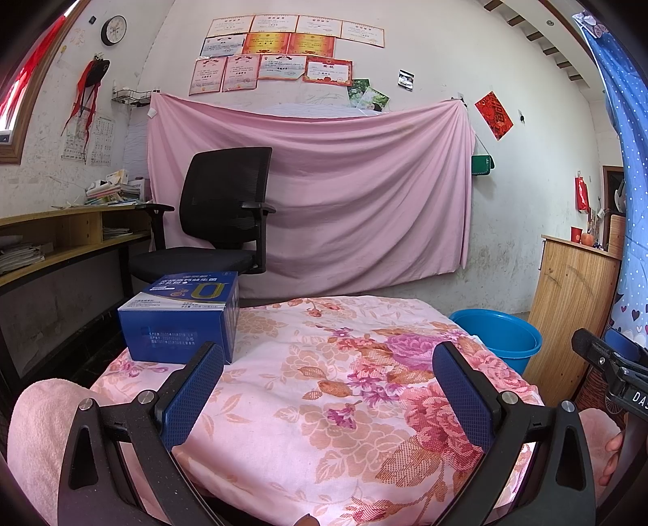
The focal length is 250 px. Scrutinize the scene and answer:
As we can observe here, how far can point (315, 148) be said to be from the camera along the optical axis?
3.790 ft

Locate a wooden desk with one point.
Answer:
[68,234]

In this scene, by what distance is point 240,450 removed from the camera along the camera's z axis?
0.150 m

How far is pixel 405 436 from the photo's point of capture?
16.7 cm

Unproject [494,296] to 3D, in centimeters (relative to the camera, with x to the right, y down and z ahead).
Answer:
(134.4, 18.8, 164.0)

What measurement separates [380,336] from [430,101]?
1.576 meters

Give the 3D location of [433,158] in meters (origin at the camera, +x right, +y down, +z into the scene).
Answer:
(0.641, -0.682, 1.264)

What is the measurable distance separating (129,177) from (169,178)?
325mm

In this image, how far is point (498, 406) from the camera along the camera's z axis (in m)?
0.055

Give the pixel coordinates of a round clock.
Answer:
[113, 30]

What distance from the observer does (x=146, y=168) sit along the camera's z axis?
1.027 metres

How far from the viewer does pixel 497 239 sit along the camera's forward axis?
4.987ft

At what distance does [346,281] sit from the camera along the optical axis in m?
1.332

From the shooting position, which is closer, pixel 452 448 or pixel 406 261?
pixel 452 448

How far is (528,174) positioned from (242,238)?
2.206 metres

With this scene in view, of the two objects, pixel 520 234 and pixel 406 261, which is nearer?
pixel 406 261

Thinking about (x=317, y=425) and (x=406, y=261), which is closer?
(x=317, y=425)

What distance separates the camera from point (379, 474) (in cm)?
13.5

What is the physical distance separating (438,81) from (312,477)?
194.0 cm

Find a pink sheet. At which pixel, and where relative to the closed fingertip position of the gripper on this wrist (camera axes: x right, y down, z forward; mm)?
(312, 194), offset (-68, -433, 1090)

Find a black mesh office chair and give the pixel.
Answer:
[218, 214]
